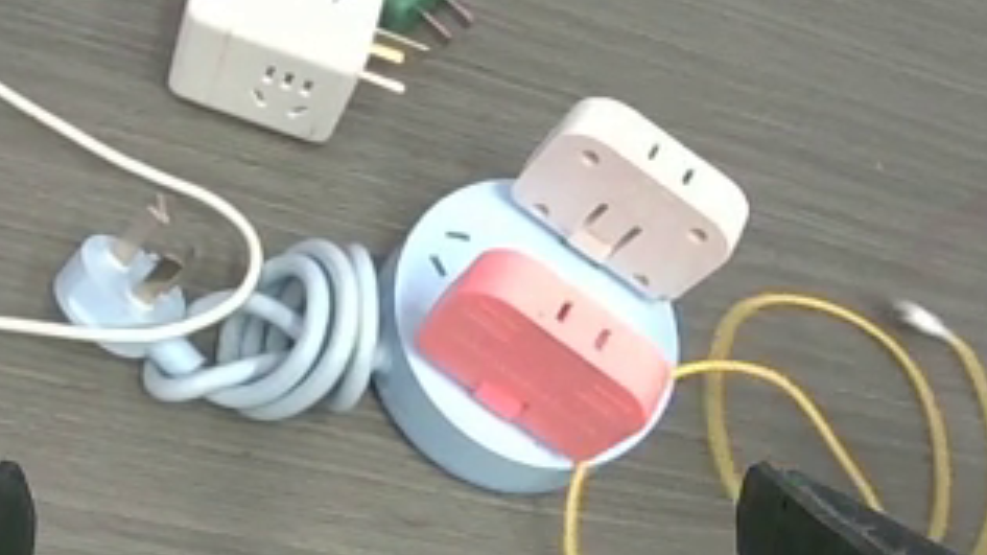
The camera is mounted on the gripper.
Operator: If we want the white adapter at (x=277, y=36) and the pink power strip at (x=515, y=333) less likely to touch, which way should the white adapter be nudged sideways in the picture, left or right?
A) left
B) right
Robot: A)
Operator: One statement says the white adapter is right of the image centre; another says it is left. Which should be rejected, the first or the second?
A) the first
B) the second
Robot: A)
